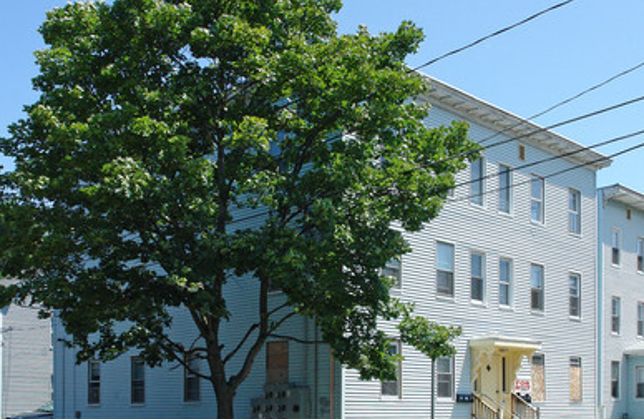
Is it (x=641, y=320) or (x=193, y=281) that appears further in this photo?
(x=641, y=320)

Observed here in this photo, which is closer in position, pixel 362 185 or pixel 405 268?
pixel 362 185

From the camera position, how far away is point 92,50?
19.1m

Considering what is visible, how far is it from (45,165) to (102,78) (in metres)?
2.15

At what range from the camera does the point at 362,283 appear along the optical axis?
1858 cm

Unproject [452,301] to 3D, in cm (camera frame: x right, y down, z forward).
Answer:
(388, 274, 2656)

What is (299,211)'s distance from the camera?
62.9 feet

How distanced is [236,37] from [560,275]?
1791cm

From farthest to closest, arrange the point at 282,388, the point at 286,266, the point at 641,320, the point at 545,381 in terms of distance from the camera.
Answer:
the point at 641,320
the point at 545,381
the point at 282,388
the point at 286,266

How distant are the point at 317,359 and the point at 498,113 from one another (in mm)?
10488

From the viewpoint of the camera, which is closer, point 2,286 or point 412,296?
point 2,286

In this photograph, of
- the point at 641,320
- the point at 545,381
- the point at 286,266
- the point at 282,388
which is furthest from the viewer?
the point at 641,320

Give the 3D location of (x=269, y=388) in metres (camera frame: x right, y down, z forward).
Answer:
(-1.41, 4.80, 24.00)

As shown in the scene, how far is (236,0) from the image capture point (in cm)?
1898

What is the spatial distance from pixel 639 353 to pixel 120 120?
26.4 metres

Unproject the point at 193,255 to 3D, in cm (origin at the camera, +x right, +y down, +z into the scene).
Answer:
(-258, 92, 1798)

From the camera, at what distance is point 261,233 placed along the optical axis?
17879 mm

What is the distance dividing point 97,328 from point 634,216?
1030 inches

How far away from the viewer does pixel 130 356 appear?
30237 mm

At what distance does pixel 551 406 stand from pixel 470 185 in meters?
8.41

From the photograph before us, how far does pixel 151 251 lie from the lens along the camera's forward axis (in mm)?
18695

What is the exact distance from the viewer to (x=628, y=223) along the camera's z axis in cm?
3738

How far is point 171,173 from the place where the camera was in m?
17.8
